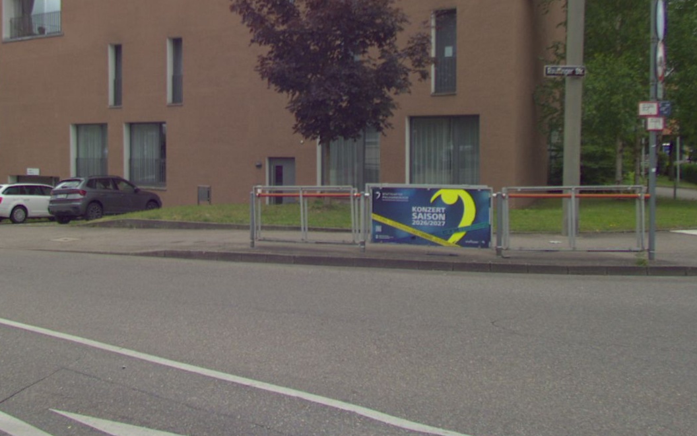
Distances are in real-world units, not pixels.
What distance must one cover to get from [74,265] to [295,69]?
323 inches

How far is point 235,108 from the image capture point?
23.7 metres

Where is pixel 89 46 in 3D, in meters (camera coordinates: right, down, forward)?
(-10.93, -7.02, 26.11)

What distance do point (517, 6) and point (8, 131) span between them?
22.4 m

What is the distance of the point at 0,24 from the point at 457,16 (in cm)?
2116

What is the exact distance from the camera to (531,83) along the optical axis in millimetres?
22763

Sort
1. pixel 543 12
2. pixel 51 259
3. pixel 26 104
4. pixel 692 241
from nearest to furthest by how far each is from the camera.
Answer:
1. pixel 51 259
2. pixel 692 241
3. pixel 543 12
4. pixel 26 104

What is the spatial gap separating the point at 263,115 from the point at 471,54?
24.2ft

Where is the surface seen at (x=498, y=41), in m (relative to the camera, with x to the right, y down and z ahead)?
(4.36, -5.08, 20.13)

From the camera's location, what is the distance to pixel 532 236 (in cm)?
1329

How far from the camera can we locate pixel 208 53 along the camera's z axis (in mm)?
23894

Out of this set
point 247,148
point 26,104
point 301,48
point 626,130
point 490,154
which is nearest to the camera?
point 301,48

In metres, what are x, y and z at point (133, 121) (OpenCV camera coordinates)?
(-8.66, -3.77, 25.53)

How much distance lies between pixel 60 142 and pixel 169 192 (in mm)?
6385

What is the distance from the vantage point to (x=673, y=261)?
10301mm

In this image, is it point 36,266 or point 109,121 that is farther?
point 109,121

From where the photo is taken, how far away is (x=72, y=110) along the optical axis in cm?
2676

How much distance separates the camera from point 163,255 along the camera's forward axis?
474 inches

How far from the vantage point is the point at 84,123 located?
1047 inches

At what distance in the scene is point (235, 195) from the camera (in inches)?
946

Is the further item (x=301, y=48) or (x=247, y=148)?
(x=247, y=148)

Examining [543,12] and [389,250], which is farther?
[543,12]

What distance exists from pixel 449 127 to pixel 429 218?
446 inches
